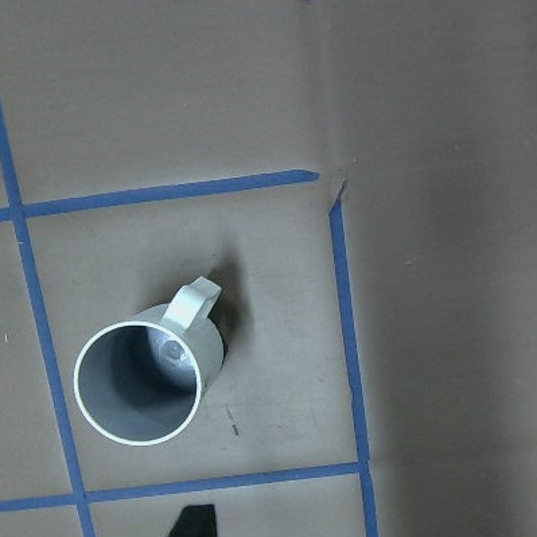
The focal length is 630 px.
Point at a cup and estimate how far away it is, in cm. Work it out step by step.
Position in the image: (143, 376)
Edges: (82, 413), (221, 338)
Size in pixels = √((221 - 82)² + (413 - 338)²) = 158 px
Actual size ≈ 11.3 cm
Distance from the camera = focal length · actual size / size in pixels = 630 · 11.3 / 158 = 45.1 cm
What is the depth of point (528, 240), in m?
0.47
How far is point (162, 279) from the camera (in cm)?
48.1
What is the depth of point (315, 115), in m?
0.46
